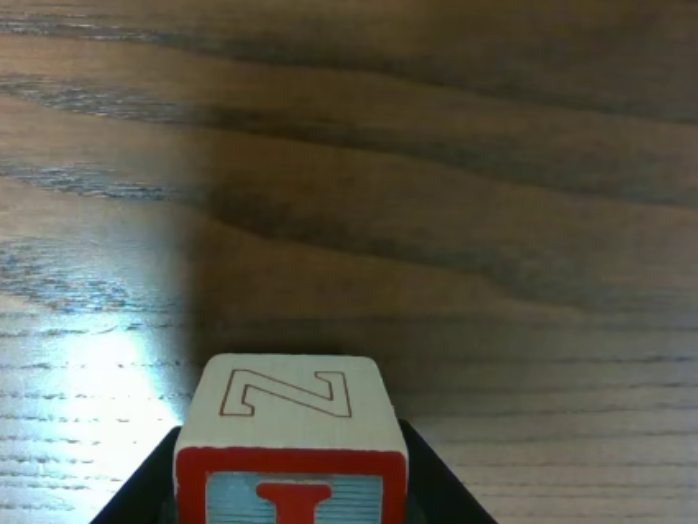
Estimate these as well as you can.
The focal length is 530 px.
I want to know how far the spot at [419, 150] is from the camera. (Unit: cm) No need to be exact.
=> Approximately 9 cm.
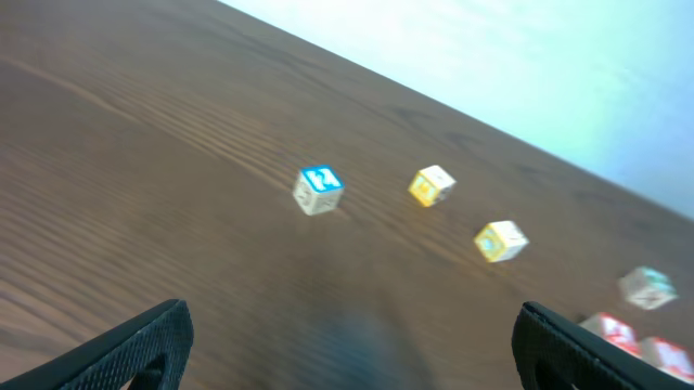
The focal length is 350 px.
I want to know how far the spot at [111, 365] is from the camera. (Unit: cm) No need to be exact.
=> Approximately 7 cm.
